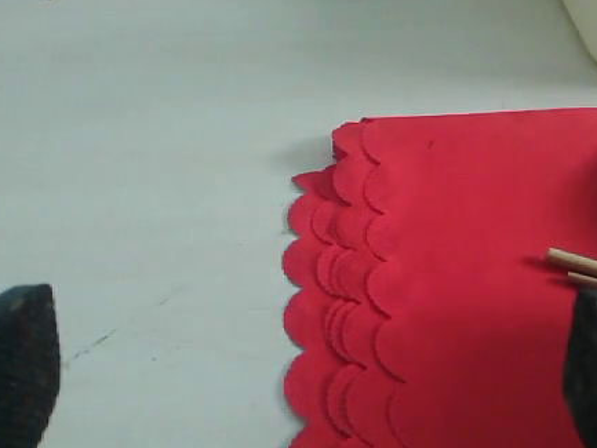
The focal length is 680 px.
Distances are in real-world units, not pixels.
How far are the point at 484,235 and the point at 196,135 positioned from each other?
188 millimetres

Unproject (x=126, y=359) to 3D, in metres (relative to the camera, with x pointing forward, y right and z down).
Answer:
(0.302, -0.074, 0.057)

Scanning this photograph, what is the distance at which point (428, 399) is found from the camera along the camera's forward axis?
0.273m

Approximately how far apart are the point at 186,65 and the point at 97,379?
26.5 cm

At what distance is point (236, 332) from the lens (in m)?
0.308

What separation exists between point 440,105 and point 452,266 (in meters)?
0.145

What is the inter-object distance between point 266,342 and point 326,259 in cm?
5.2

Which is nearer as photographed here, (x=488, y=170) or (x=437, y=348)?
(x=437, y=348)

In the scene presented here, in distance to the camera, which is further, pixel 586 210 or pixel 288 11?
pixel 288 11

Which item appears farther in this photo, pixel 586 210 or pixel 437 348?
pixel 586 210

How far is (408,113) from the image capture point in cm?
42.3

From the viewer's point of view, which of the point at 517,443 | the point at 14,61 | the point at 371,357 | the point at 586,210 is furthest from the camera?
the point at 14,61

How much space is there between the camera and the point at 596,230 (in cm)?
33.2

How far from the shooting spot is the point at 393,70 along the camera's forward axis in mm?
465

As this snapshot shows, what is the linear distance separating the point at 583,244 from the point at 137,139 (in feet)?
0.867

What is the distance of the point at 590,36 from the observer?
452 mm

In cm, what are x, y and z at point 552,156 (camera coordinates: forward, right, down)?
(37.6, 14.2, -3.8)

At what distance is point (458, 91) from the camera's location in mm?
438

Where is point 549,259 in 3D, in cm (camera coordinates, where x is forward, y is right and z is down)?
(31.9, 11.7, 1.6)

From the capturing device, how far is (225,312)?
1.039 feet

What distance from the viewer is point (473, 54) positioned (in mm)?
473

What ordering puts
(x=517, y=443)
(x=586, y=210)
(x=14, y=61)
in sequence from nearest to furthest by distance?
(x=517, y=443) < (x=586, y=210) < (x=14, y=61)

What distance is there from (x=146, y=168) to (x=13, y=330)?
30.4cm
